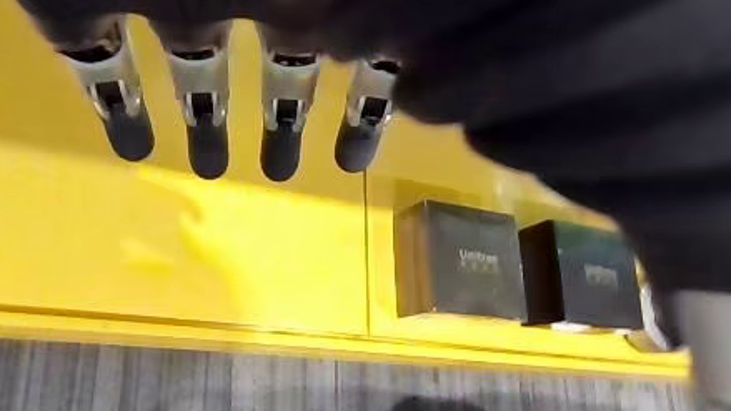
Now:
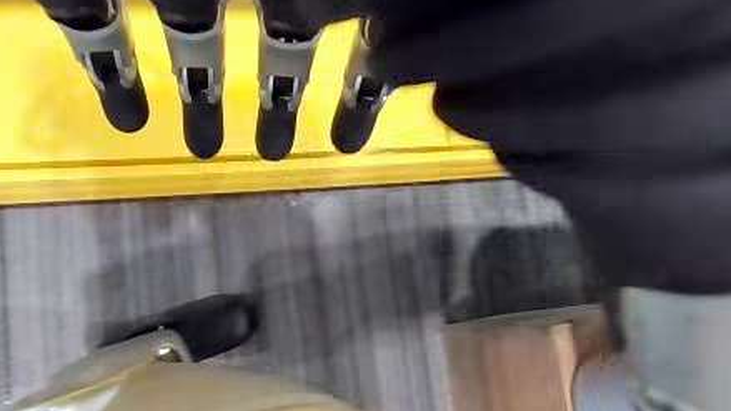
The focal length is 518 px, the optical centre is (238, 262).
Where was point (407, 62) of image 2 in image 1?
on the gripper
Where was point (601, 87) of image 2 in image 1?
on the gripper
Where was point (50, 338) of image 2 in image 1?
out of view
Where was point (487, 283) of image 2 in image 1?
out of view
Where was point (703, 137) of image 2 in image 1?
on the gripper
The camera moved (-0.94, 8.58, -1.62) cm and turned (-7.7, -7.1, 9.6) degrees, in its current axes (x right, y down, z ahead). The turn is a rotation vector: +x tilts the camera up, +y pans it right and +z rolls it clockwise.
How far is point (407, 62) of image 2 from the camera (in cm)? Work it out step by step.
In image 1: it moves with the camera, so can't triangulate
Depth by eye ≈ 6.9 cm
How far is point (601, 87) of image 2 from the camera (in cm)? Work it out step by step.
In image 1: it moves with the camera, so can't triangulate
Depth by eye ≈ 5.6 cm
